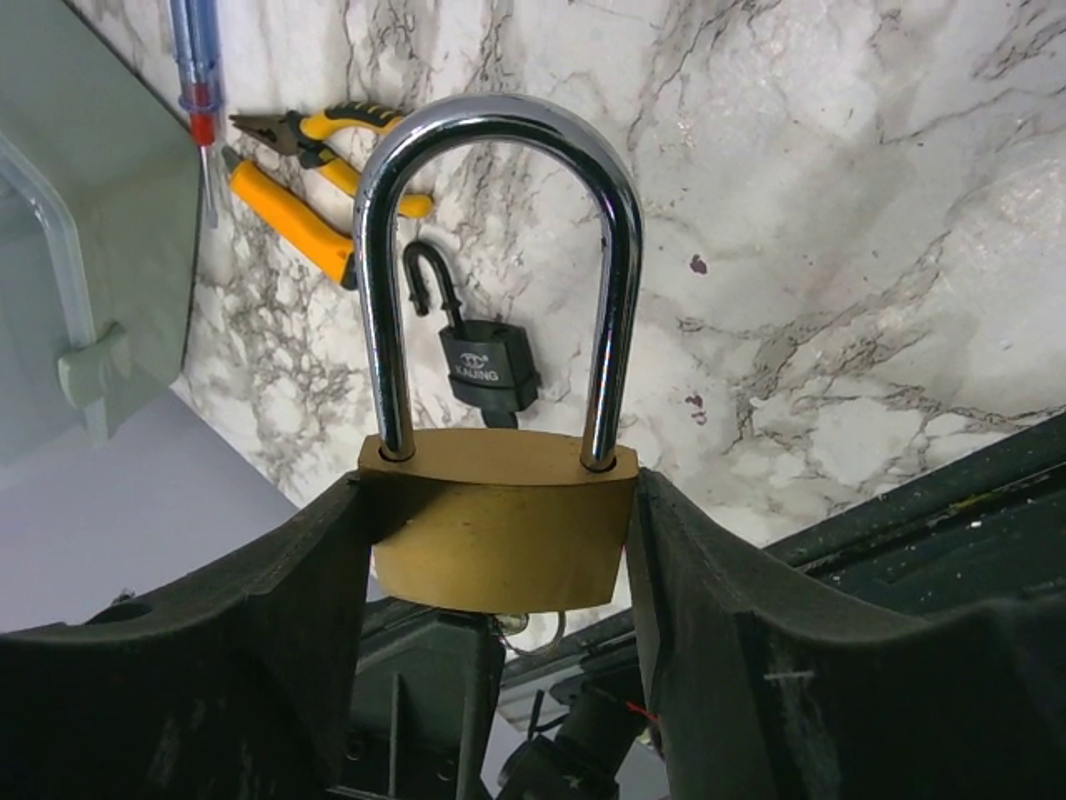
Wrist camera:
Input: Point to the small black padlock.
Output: (x=487, y=364)
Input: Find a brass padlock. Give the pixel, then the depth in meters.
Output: (x=500, y=542), 0.134 metres
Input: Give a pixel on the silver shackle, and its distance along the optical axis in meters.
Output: (x=620, y=267), 0.104 metres
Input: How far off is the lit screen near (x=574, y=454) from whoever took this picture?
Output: I can't tell, because I don't see any lit screen.
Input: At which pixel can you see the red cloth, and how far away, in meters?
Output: I'd need a view that shows the red cloth, and this one doesn't.
